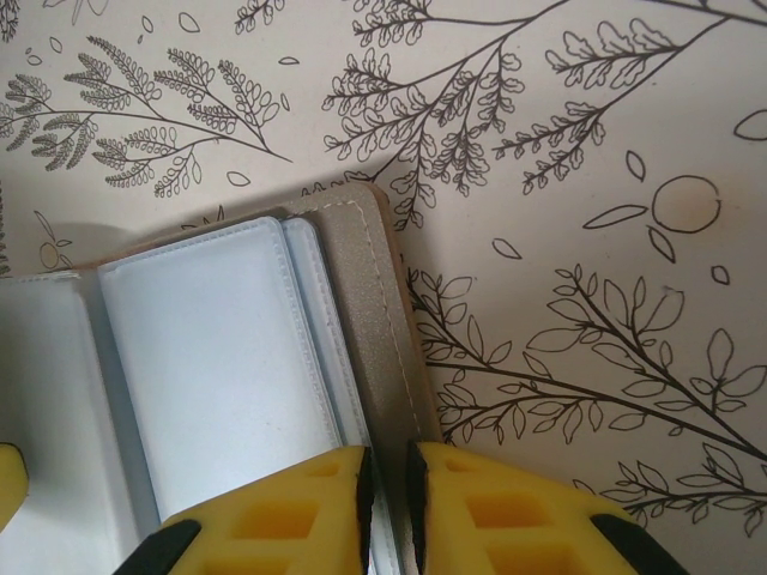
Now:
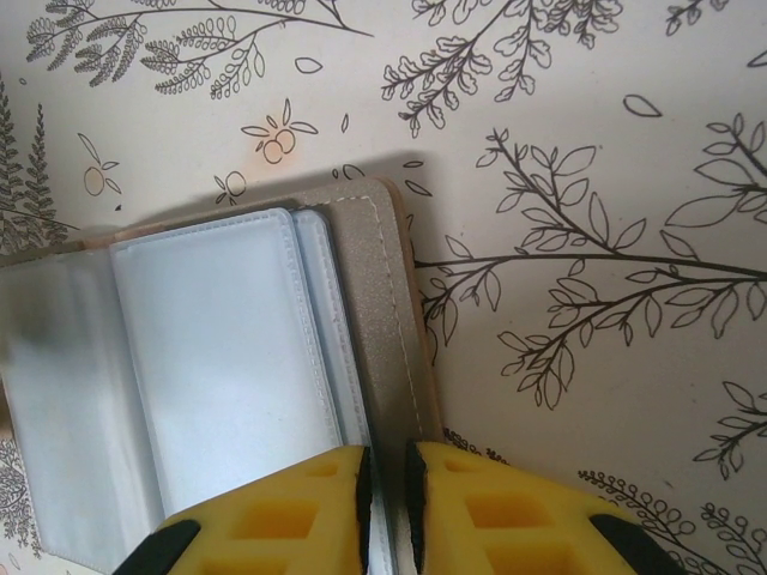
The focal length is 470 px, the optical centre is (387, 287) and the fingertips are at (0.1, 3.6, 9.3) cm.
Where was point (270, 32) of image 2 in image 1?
[206, 146]
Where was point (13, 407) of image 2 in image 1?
out of view
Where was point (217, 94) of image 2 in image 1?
[160, 193]
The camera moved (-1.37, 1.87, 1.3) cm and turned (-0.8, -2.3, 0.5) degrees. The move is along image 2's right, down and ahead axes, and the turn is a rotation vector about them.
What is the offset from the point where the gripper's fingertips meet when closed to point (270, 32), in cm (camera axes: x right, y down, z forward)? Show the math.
In image 1: (206, 146)
Lens distortion: small
Corrected for the turn = (206, 146) rotated by (0.8, 2.3, -0.5) degrees = (225, 142)
Parallax in y = 142 - 32 = 110 px
Pixels from centre = 142 - 287 = -145 px
Depth = (focal length * move down - pixels from centre * move ahead) / parallax = (470 * 1.87 - (-145) * 1.3) / 110 = (878.9 - (-188.5)) / 110 = 1067.4 / 110 = 9.7 cm
Right of the camera = (x - centre x) * depth / focal length = (270 - 387) * 9.7 / 470 = -2.4 cm
Down from the camera = (y - centre y) * depth / focal length = (32 - 287) * 9.7 / 470 = -5.3 cm
Offset = (right, down, depth) - fingertips = (-2.4, -5.3, 9.7) - (0.1, 3.6, 9.3) = (-2.5, -8.9, 0.4) cm
Is that point where the fingertips would close? no
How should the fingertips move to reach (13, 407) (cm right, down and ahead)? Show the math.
In image 1: out of view, so can't triangulate
Depth ≈ 15.4 cm
Right of the camera ≈ -12.4 cm
Down from the camera ≈ 4.0 cm
Offset = (right, down, depth) - fingertips = (-12.4, 4.0, 15.4) - (0.1, 3.6, 9.3) = (-12.5, 0.4, 6.1) cm
Is that point where the fingertips would close? no
